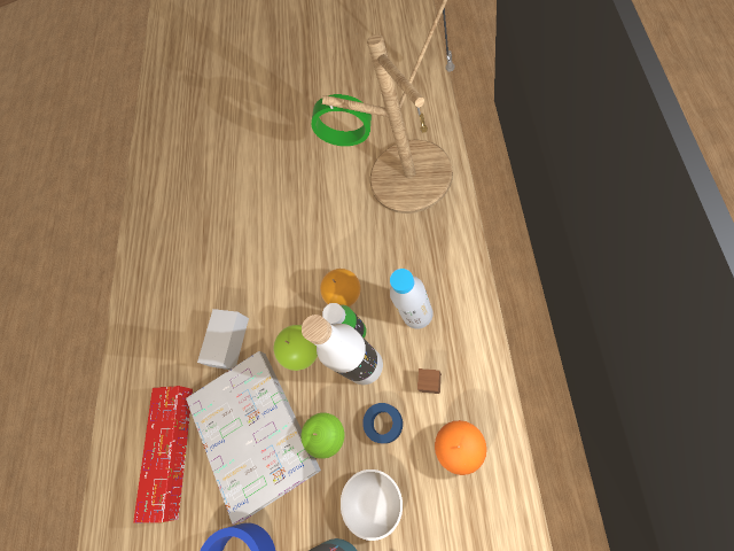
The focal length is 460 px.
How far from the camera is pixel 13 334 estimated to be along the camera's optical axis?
6.004ft

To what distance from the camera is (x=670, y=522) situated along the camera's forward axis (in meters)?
0.709

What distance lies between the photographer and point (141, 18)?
2.394 meters

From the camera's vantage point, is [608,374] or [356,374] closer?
[356,374]

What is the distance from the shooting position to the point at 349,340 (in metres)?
0.561

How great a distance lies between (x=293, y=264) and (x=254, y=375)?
0.666 feet

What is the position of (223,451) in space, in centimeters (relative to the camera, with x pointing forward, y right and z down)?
(69.2, -21.8, 26.7)

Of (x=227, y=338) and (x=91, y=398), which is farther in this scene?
(x=91, y=398)

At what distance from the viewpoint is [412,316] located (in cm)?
64.8

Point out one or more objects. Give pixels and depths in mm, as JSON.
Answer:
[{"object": "book", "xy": [250, 437], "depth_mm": 689}, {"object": "cube", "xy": [429, 381], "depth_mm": 651}, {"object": "bottle", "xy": [411, 299], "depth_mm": 601}]

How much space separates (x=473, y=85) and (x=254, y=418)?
1.519 meters

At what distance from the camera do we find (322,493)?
0.659m

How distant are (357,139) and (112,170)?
5.697 feet

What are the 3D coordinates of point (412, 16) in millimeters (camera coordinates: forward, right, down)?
(956, 95, -542)

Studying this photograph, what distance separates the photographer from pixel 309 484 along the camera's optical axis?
0.668 metres

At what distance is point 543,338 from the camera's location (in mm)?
1352

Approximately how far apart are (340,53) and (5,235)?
1923 millimetres

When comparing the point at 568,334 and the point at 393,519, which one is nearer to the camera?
the point at 393,519
